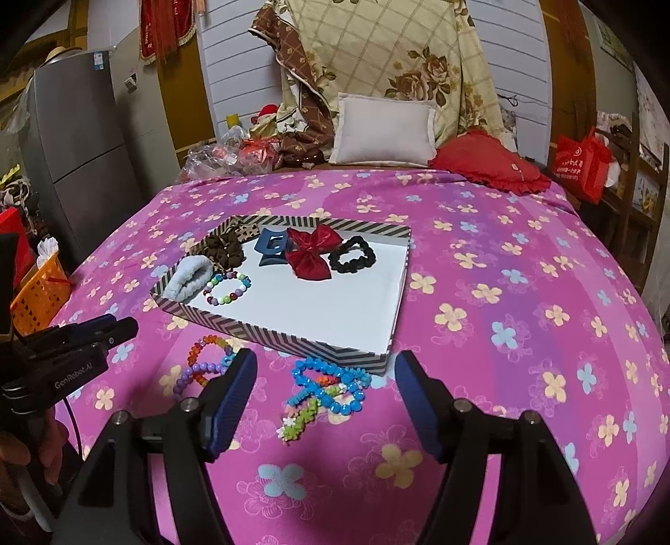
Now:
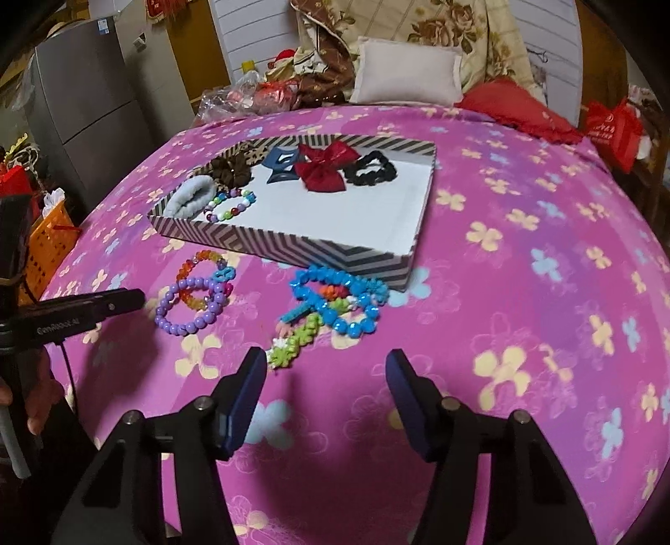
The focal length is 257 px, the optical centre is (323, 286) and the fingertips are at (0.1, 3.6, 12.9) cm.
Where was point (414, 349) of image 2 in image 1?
[392, 421]
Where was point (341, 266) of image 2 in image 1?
[333, 359]
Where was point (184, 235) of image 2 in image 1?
[188, 316]
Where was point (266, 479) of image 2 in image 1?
[288, 521]
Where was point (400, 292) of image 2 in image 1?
[380, 376]
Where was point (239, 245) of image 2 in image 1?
[243, 335]
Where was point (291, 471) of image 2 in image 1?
[307, 514]
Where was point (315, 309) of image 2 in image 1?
[314, 395]
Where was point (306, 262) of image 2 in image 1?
[303, 354]
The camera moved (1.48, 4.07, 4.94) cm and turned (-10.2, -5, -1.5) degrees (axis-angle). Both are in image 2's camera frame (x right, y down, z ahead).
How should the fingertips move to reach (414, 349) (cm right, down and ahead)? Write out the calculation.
Match in image 1: (392, 421)
Lens distortion: too large to triangulate
Depth ≈ 15.4 cm
Right of the camera ≈ 5.8 cm
Down from the camera ≈ 4.0 cm
From the fingertips = (right, down, depth) - fingertips = (5.8, 4.0, 15.4) - (0.1, 3.6, 12.9) = (5.7, 0.4, 2.5) cm
Between the fingers? no
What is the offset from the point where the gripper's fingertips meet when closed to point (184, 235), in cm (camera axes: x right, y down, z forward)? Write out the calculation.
Match in image 1: (188, 316)
Lens distortion: too large to triangulate
Depth ≈ 26.4 cm
Right of the camera ≈ -16.3 cm
Down from the camera ≈ -6.0 cm
From the fingertips = (right, down, depth) - fingertips = (-16.3, -6.0, 26.4) - (0.1, 3.6, 12.9) = (-16.4, -9.6, 13.5) cm
Between the fingers? no
